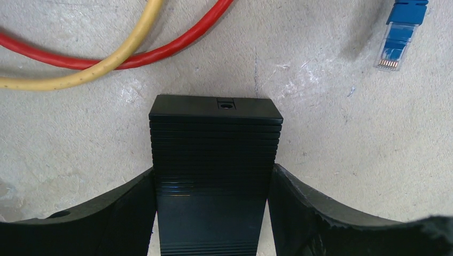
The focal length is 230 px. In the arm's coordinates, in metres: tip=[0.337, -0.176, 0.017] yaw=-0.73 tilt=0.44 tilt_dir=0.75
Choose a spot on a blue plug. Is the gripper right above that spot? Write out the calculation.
Blue plug: at (398, 42)
Spot straight below the gripper: (217, 167)
Error right in the image ≈ 0.088 m
Error up in the image ≈ 0.077 m
Image right, in the arm's axes = (cos(yaw), sin(yaw)) = (cos(-0.73), sin(-0.73)) = (0.745, -0.667)
Image up, in the arm's axes = (-sin(yaw), cos(yaw)) = (0.667, 0.745)
Move = error right * image right + error up * image up = 0.088 * (0.745, -0.667) + 0.077 * (0.667, 0.745) = (0.117, -0.001) m
Goal = tip + move = (0.337, -0.176) + (0.117, -0.001) = (0.454, -0.177) m
Distance to move = sqrt(0.117^2 + (-0.001)^2) = 0.117 m
Lined up (within 0.02 m)? 0.117 >= 0.02, so no
